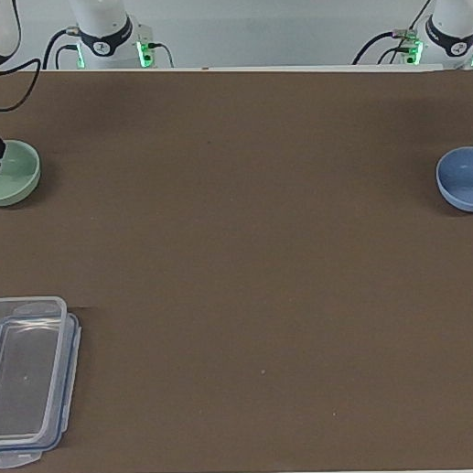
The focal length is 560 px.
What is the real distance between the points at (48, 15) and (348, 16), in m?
0.99
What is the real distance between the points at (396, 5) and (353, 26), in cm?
16.1
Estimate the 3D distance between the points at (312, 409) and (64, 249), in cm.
50.1
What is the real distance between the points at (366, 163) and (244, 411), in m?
0.51
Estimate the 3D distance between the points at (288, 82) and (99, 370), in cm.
69.0
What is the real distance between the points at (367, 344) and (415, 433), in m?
0.14
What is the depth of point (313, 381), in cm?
86.1
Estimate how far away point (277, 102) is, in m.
1.20
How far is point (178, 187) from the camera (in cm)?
106.5
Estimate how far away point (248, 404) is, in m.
0.84
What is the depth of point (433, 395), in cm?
85.3
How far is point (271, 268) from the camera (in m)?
0.97
